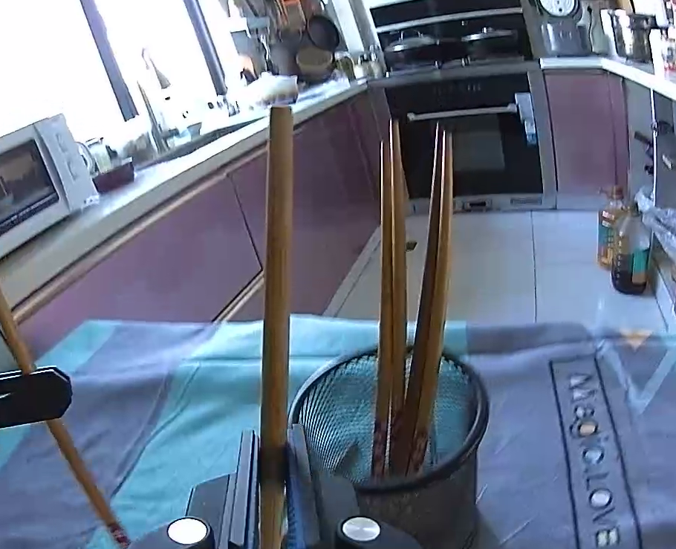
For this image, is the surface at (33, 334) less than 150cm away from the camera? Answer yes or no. yes
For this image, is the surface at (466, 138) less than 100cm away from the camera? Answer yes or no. no
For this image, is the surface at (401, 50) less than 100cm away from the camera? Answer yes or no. no
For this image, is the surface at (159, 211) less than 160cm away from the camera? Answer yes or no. yes
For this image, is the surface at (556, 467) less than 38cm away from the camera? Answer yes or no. yes
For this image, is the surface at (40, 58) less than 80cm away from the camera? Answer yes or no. no
